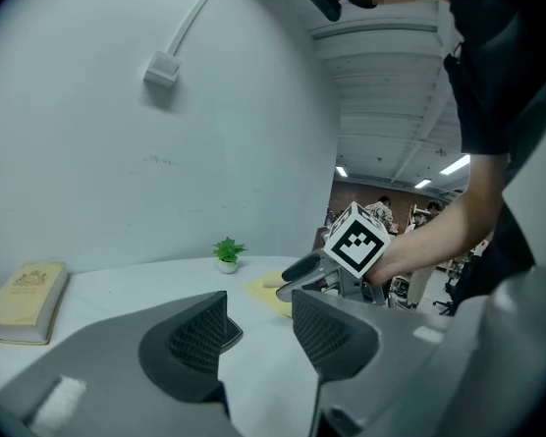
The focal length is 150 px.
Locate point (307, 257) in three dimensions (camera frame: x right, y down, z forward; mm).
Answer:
(71, 80, 292)

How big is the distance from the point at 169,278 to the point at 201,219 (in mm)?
241

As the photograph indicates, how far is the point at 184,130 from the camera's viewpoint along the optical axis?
0.382 m

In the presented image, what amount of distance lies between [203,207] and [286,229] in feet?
2.201

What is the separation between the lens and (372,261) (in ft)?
0.560

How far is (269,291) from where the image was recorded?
1.257 feet

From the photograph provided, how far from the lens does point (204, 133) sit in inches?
17.37

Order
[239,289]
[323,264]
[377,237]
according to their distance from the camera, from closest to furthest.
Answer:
[377,237], [323,264], [239,289]

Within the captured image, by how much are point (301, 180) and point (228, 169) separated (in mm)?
692

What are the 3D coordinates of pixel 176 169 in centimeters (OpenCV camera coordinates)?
(-29.9, -15.6, 39.7)

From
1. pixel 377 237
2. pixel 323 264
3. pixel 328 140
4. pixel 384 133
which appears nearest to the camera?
pixel 377 237

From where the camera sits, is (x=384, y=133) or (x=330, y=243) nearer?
(x=330, y=243)

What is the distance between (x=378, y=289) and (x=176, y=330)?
0.288m

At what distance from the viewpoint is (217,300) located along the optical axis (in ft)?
0.268

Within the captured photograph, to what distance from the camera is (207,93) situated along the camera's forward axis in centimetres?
40.0

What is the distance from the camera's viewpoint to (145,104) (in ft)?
0.869

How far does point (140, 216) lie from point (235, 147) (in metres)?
0.428

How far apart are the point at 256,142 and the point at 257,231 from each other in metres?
0.453

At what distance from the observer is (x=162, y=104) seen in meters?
0.302

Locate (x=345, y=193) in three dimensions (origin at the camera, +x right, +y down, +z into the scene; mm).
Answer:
(2350, -802, 4572)

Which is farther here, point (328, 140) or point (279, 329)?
point (328, 140)

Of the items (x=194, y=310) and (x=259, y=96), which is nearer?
(x=194, y=310)

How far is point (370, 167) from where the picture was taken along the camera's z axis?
401.4cm
